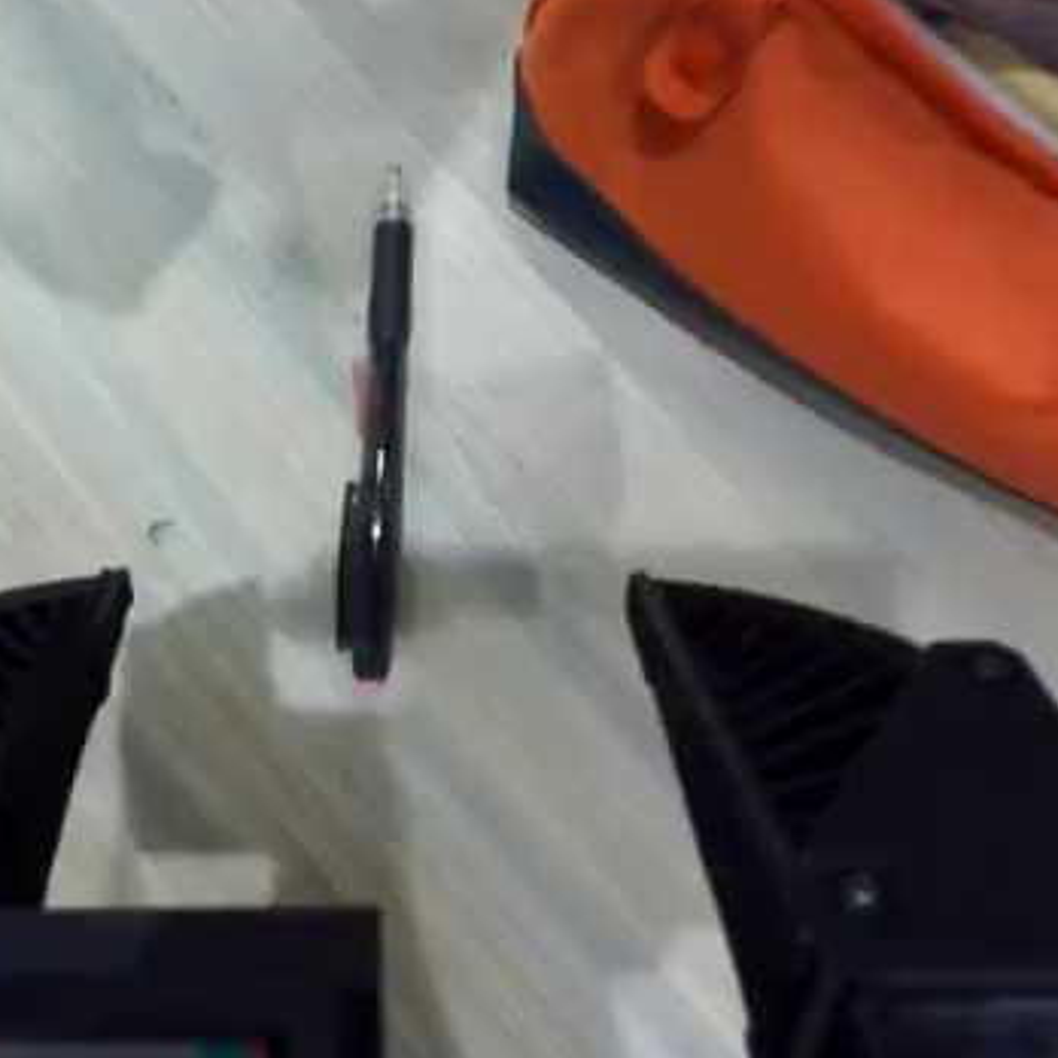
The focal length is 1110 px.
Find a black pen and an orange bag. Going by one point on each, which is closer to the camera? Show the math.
Black pen: pixel (375, 451), depth ~ 31.1 cm
Orange bag: pixel (901, 256), depth ~ 24.6 cm
Compare the depths: 24.6 < 31.1
Answer: orange bag
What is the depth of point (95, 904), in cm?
31.8
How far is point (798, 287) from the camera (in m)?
0.261
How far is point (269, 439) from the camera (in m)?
0.320
